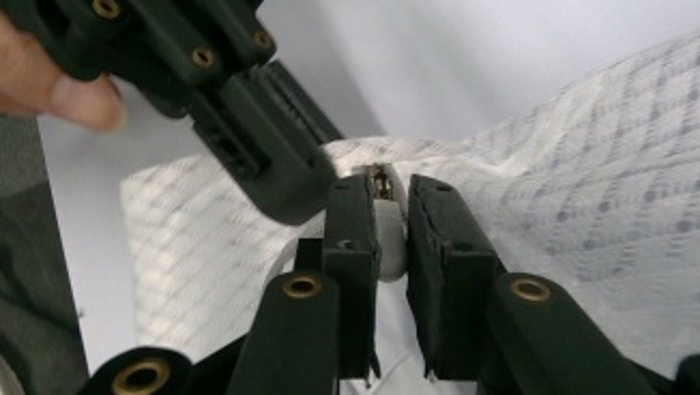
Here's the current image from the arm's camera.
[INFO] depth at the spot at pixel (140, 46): 10.6 centimeters
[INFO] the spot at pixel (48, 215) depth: 31.8 centimeters
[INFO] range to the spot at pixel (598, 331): 5.9 centimeters
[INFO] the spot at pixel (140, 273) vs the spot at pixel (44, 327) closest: The spot at pixel (140, 273)
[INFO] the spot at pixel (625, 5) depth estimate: 20.4 centimeters
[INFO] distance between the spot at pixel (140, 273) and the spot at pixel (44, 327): 15.8 centimeters
